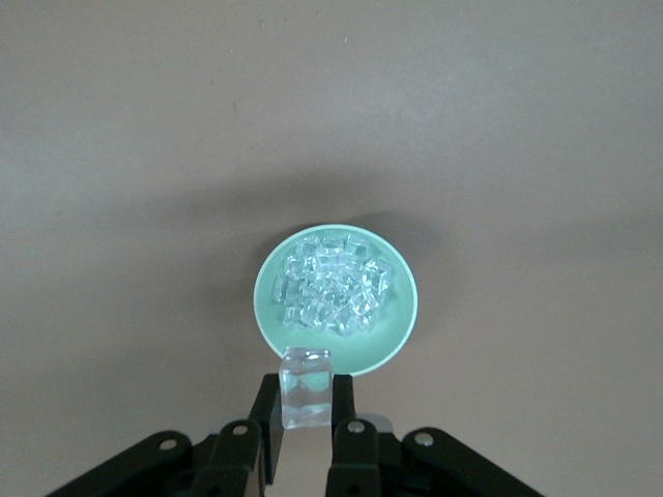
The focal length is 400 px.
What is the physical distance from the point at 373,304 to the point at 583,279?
0.20 meters

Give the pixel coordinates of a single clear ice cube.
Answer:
(307, 385)

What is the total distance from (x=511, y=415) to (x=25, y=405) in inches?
20.43

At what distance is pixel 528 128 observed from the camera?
1.114 feet

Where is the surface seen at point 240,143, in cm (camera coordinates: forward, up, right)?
(35.2, 9.4, -8.2)

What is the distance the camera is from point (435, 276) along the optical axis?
1.236ft

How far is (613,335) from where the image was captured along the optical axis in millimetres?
385

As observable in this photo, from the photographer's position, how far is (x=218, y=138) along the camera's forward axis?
1.152 ft

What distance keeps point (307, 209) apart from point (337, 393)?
243 mm

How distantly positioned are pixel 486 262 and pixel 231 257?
0.24 meters

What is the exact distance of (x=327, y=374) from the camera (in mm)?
152

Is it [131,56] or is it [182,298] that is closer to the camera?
[131,56]

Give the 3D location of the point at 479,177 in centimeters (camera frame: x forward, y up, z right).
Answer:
(35.2, 6.4, 12.8)

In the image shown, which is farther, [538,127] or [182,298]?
[182,298]

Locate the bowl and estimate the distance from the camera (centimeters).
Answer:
[399,335], 34.5 centimeters

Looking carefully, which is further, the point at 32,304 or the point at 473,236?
the point at 32,304

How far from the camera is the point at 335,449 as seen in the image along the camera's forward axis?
107 millimetres

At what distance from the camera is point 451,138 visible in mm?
344

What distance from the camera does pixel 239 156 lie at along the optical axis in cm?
35.5
